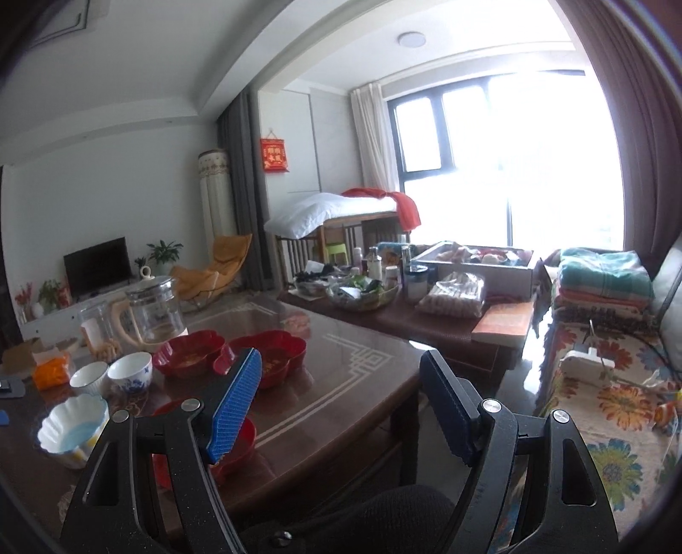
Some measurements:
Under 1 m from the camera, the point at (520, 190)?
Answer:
No.
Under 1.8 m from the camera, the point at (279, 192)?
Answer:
No.
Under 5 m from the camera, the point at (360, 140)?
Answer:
Yes.
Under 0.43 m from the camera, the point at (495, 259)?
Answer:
No.
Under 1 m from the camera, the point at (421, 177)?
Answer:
No.
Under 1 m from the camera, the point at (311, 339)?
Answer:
Yes.
